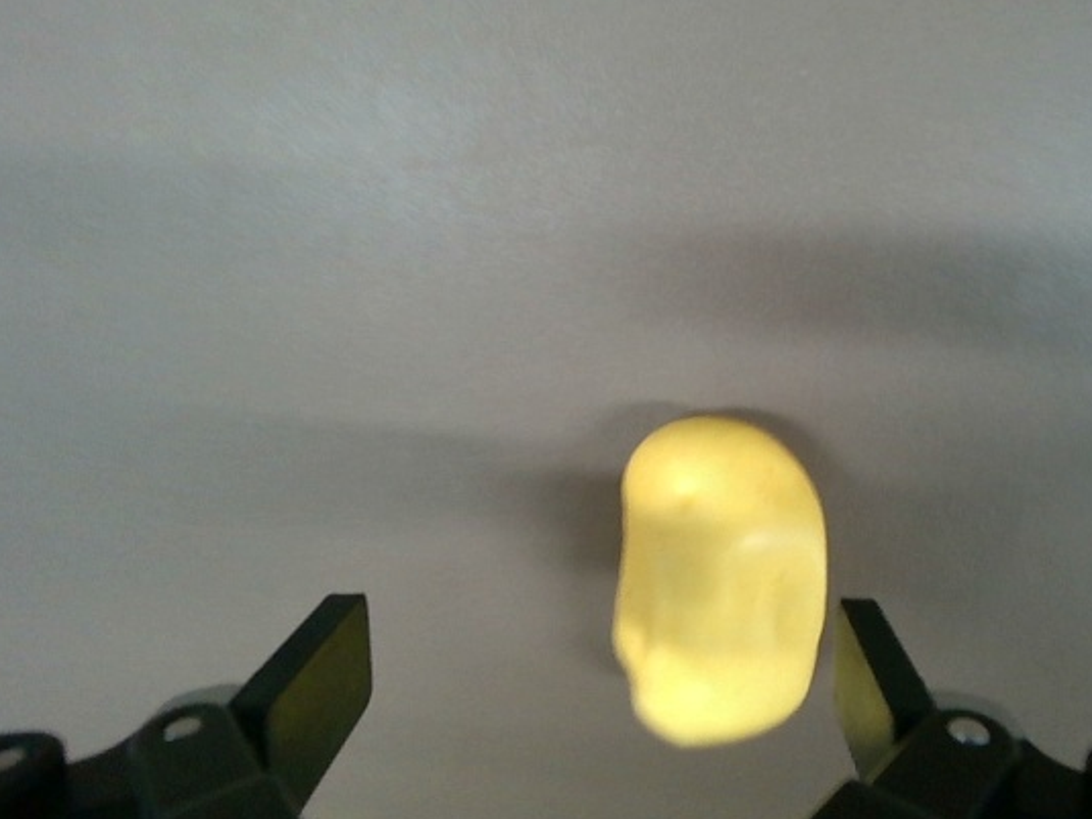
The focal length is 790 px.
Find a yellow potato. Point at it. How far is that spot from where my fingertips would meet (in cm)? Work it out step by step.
Where the fingertips would meet: pixel (603, 649), depth ≈ 16.4 cm
Yellow potato: pixel (721, 591), depth ≈ 18.7 cm
Ahead = object depth - fingertip depth = 18.7 - 16.4 = 2.3 cm
Right of the fingertips ≈ 2.6 cm
Down from the fingertips ≈ -0.5 cm
Distance = √(ahead² + right² + down²) = √(2.3² + 2.6² + (-0.5)²) = 3.5 cm
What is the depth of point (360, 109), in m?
0.230
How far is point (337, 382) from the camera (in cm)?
24.2
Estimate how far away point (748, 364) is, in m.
0.233
